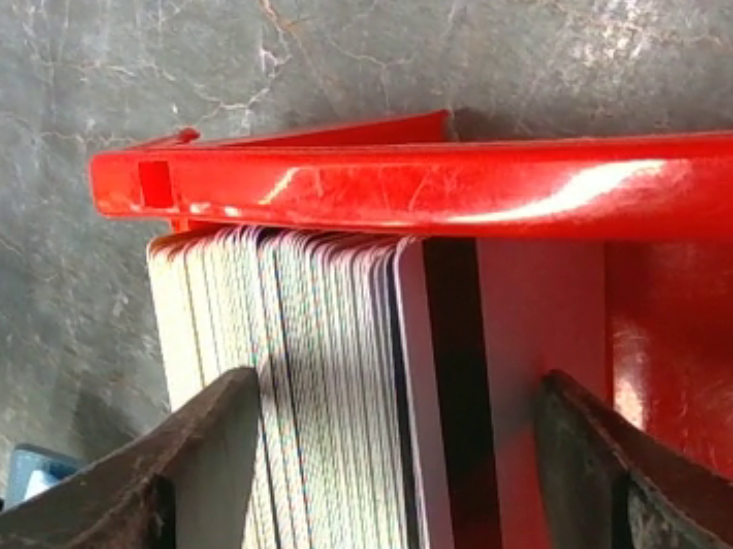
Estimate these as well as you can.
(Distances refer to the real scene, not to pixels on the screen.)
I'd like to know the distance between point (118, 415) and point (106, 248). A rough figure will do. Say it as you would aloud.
Six centimetres.
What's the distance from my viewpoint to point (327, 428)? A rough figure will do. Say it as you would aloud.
Fourteen centimetres.
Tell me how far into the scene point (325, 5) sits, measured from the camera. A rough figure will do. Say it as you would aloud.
Nineteen centimetres.
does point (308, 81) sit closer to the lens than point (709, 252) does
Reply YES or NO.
NO.
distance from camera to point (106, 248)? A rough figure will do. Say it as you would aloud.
Twenty-seven centimetres.
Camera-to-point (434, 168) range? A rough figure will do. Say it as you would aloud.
Nine centimetres.
